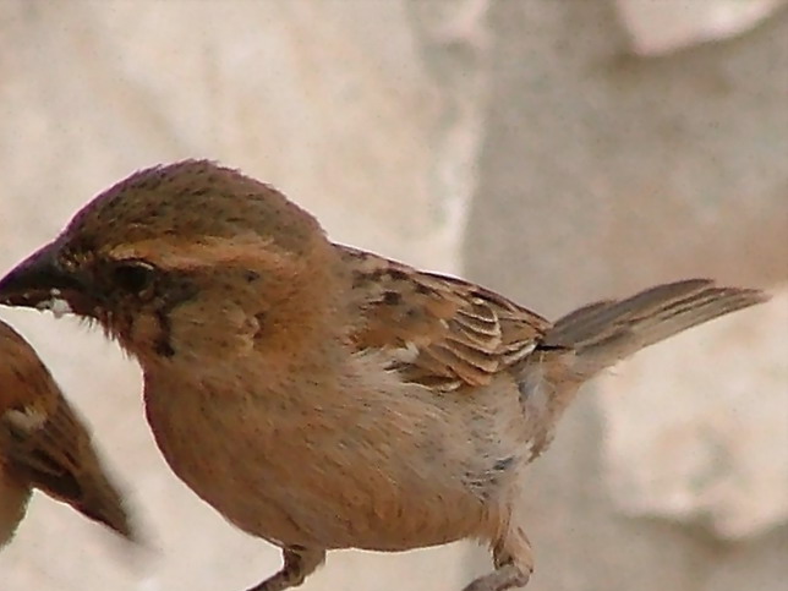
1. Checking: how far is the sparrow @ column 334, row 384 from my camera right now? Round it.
I'd estimate 0.46 metres.
